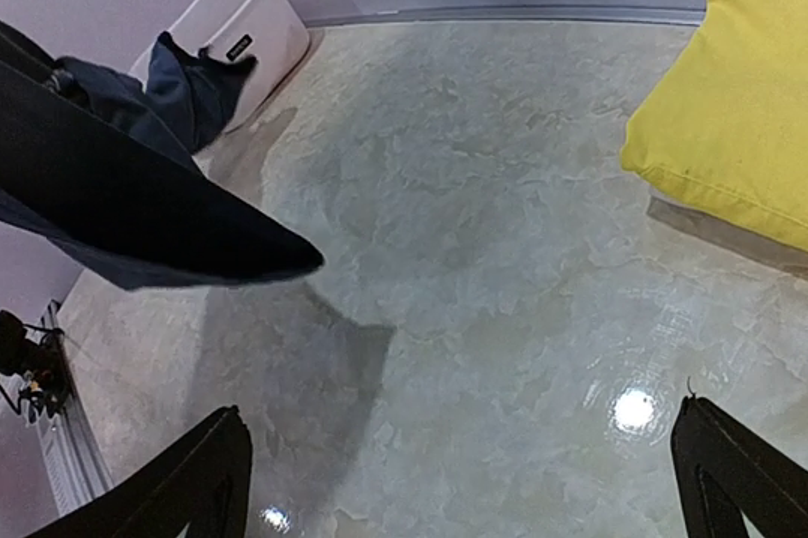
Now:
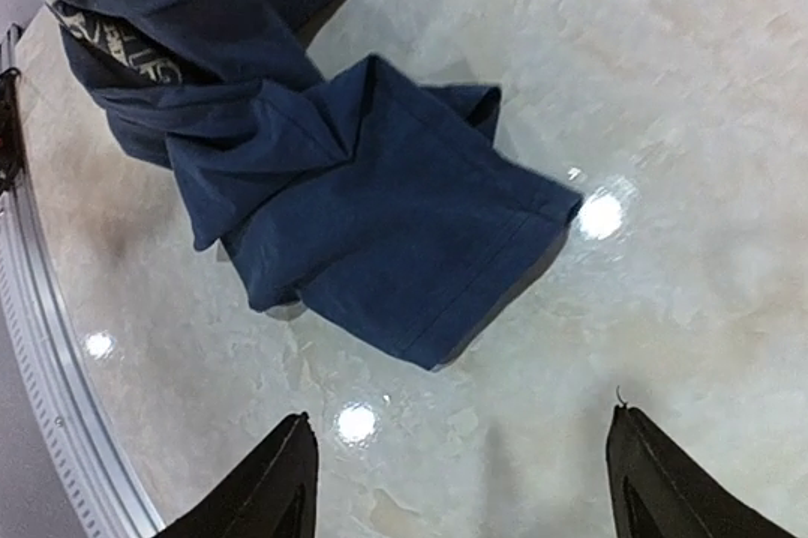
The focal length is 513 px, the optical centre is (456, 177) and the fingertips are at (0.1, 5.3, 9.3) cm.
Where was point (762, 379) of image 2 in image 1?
[582, 323]
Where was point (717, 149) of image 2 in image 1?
[505, 204]
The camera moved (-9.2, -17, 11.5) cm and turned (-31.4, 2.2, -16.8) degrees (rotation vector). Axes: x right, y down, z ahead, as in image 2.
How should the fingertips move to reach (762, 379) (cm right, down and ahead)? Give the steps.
Match in image 1: (582, 323)
Lens distortion: too large to triangulate
Depth by eye ≈ 21.7 cm
Right of the camera ≈ 15.7 cm
Down from the camera ≈ 10.4 cm
From the fingertips = (right, down, depth) - fingertips = (15.7, 10.4, 21.7) - (0.1, 5.3, 9.3) = (15.6, 5.1, 12.4) cm
Would the fingertips close on that exact spot? no
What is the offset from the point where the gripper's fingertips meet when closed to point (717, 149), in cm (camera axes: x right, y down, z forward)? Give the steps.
Match in image 1: (505, 204)
Lens distortion: large, but it mostly cancels out here
Corrected for the turn = (505, 204) rotated by (31.4, -2.2, 16.8) degrees = (524, -82)
Shift in y = -82 - 149 = -231 px
Pixels from centre = -82 - 177 = -259 px
Depth = (focal length × move down - pixels from centre × move ahead) / shift = (513 × (-17) - (-259) × 11.5) / (-231) = (-8721 - (-2978.5)) / (-231) = -5742.5 / (-231) = 24.9 cm
Right of the camera ≈ 14.0 cm
Down from the camera ≈ -1.5 cm
From the fingertips = (right, down, depth) - fingertips = (14.0, -1.5, 24.9) - (0.1, 5.3, 9.3) = (13.9, -6.8, 15.6) cm
Would the fingertips close on that exact spot? no
